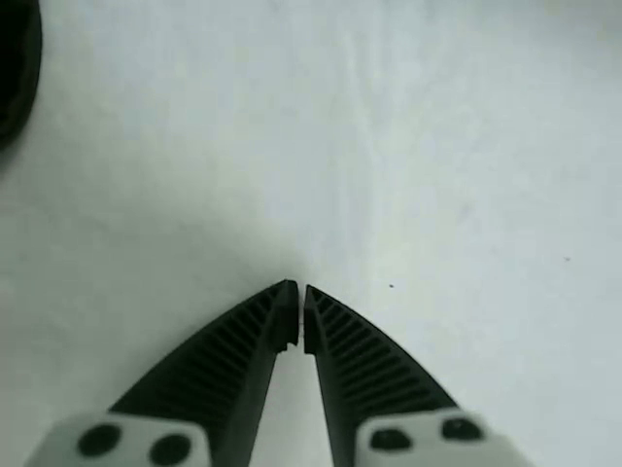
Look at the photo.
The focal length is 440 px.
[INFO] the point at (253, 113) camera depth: 123 mm.
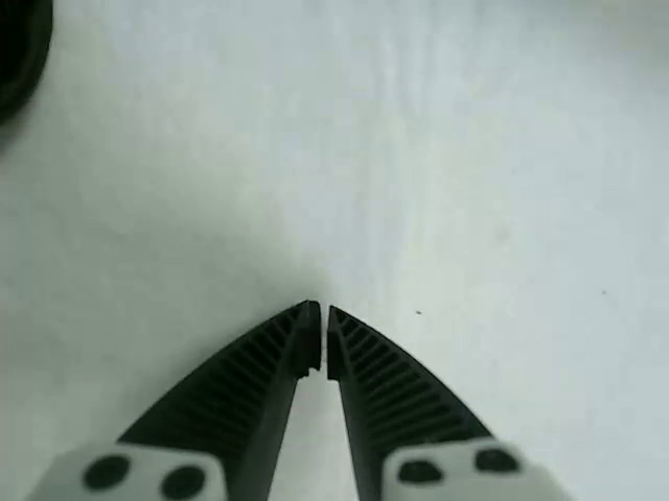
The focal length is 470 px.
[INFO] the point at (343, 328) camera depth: 118 mm.
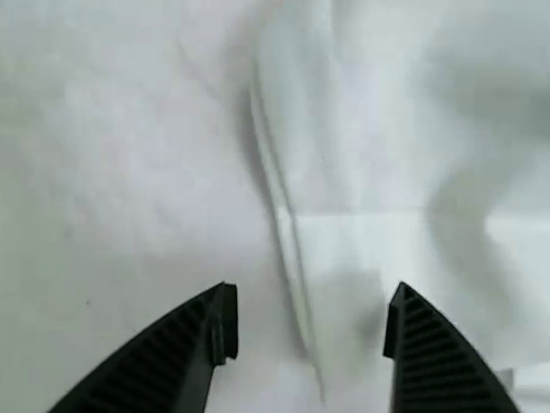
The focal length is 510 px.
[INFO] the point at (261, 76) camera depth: 136 mm.
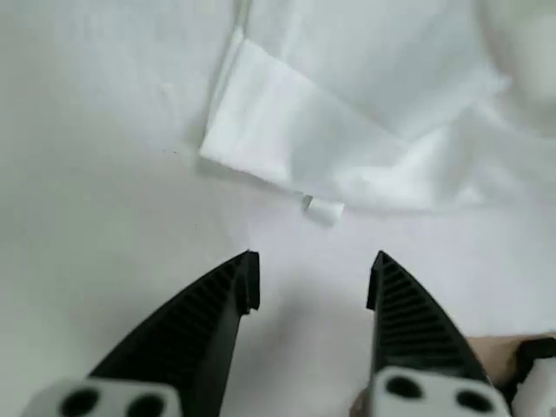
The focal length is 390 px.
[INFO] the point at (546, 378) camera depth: 164 mm.
